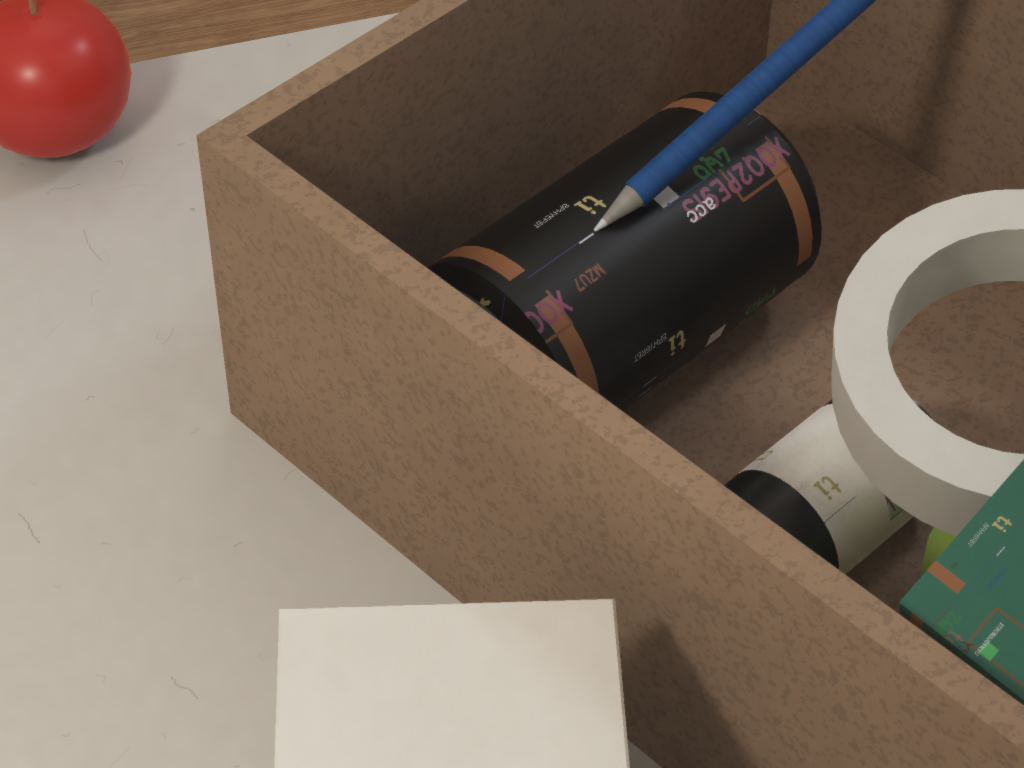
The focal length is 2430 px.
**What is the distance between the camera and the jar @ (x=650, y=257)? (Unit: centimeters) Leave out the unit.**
74.2

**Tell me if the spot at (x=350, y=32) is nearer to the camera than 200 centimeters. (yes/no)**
Yes.

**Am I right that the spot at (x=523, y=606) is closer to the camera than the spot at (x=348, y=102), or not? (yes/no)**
Yes.

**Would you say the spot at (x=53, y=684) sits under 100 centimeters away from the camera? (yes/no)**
Yes.

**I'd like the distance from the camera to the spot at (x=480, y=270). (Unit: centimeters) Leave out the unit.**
72.9

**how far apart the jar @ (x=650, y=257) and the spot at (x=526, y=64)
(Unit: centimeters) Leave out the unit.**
8.6

